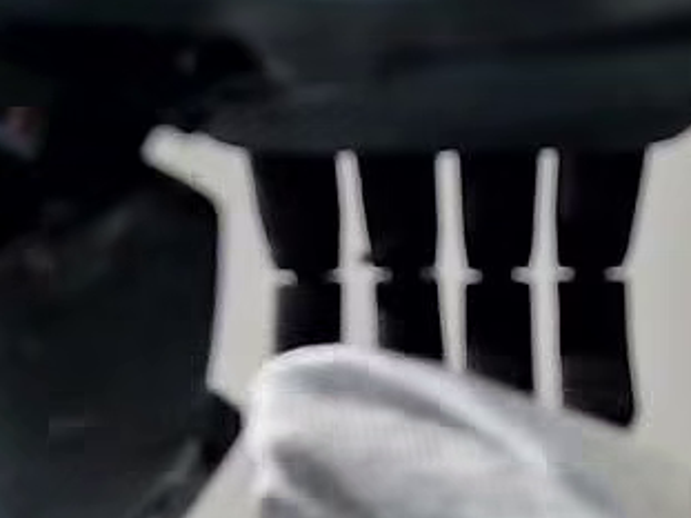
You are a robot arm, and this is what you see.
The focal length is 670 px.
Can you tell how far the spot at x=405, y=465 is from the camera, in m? roughly 0.094 m
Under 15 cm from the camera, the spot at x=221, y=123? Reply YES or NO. YES
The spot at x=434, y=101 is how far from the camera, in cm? roughly 6.5 cm
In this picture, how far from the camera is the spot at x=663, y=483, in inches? roughly 3.3 in
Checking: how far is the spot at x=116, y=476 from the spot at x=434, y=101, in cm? roughly 4.7 cm
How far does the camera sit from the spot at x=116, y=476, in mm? roughly 67 mm
